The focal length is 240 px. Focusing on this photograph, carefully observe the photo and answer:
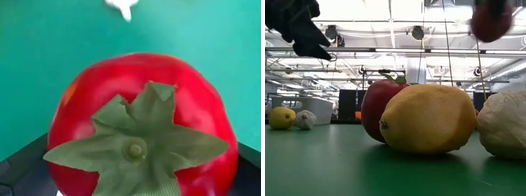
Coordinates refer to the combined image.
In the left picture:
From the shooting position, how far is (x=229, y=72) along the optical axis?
0.29 metres

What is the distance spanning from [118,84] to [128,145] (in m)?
0.02

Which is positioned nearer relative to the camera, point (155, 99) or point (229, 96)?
point (155, 99)

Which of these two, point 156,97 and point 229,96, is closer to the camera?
point 156,97

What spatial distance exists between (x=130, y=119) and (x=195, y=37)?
0.723ft

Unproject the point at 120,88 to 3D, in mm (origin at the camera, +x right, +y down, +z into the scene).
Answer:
(-3, -3, 80)

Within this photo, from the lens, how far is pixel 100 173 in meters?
0.07

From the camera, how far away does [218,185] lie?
0.08m

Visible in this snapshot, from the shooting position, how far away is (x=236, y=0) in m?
0.26

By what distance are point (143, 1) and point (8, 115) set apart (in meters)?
0.21

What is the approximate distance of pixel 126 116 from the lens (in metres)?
0.07

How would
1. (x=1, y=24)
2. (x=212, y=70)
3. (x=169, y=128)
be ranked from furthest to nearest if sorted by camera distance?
(x=212, y=70)
(x=1, y=24)
(x=169, y=128)

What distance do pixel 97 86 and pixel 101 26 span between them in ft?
0.64

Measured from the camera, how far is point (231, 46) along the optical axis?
276 millimetres

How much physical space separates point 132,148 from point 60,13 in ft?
0.73

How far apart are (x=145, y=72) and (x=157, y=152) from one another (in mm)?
26

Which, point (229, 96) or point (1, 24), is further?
point (229, 96)

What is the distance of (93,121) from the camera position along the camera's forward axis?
0.251 ft

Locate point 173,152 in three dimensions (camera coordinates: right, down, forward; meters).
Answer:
(0.013, 0.016, 0.072)

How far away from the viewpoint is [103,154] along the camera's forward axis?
0.243 feet

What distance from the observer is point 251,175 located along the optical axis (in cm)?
8.2

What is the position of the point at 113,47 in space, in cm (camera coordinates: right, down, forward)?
(-1.9, -5.6, 27.0)

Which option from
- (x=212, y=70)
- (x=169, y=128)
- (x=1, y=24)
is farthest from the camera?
(x=212, y=70)
